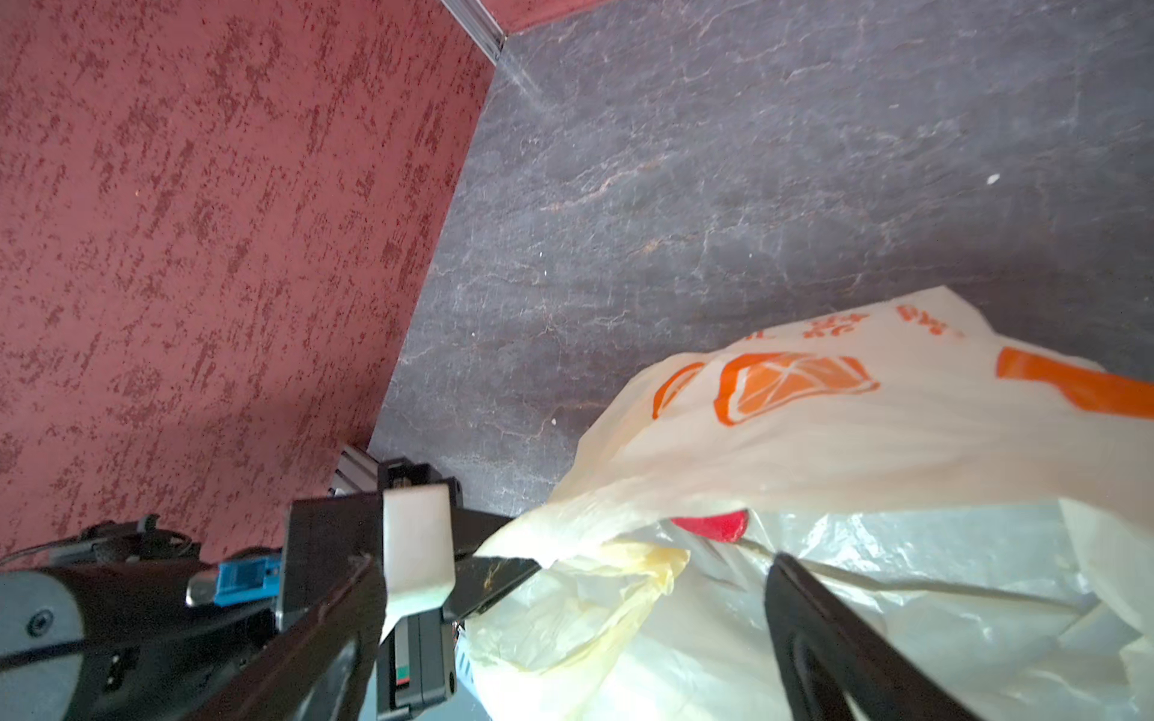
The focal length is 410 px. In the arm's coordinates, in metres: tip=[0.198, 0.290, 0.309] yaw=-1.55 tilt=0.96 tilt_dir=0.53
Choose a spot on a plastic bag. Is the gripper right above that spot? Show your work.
Plastic bag: pixel (983, 569)
Where the gripper would land: (777, 520)
Gap right in the image ≈ 0.114 m
Gap up in the image ≈ -0.025 m
Image right, in the arm's axes = (cos(yaw), sin(yaw)) = (cos(-1.55), sin(-1.55)) = (0.021, -1.000)
Image up, in the arm's axes = (-sin(yaw), cos(yaw)) = (1.000, 0.021)
Move = gap right · image right + gap up · image up = 0.114 · (0.021, -1.000) + (-0.025) · (1.000, 0.021) = (-0.023, -0.115) m
Target = tip + move = (0.198, 0.290) + (-0.023, -0.115) = (0.175, 0.175) m
Length of the move = √((-0.023)² + (-0.115)²) = 0.117 m
Lined up (within 0.02 m)? 0.117 ≥ 0.02, so no
